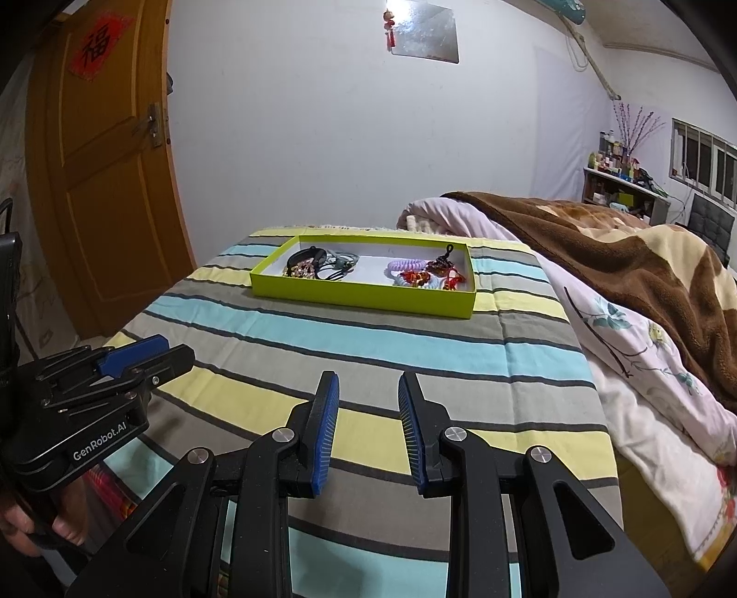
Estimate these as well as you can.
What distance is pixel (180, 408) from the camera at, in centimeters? Around 20.3cm.
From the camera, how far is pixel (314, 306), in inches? Around 13.2in.
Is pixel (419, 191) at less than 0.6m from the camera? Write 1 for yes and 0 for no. 0
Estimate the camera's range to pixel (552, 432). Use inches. Around 6.8in.
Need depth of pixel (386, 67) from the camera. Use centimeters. Around 106.5cm.
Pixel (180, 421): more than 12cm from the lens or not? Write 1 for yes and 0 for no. 1
